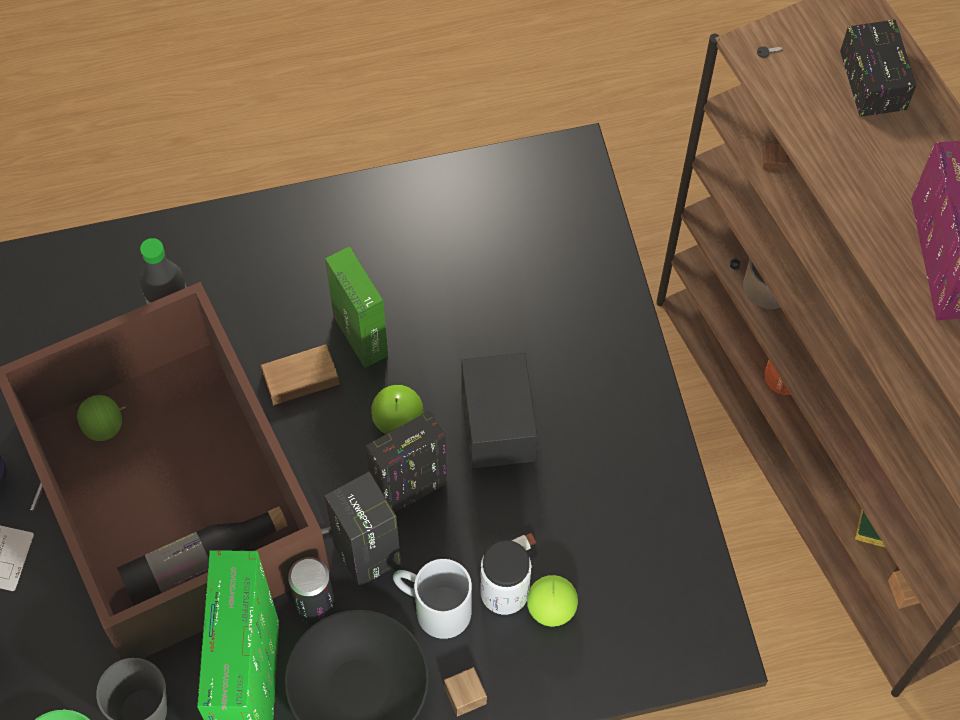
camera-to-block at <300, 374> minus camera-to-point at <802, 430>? -0.66 m
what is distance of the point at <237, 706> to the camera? 2.25 m
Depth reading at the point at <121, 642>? 2.49 m
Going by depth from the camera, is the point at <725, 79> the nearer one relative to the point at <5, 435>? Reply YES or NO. NO
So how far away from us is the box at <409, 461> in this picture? 2.53 m
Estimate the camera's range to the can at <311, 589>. 2.48 m
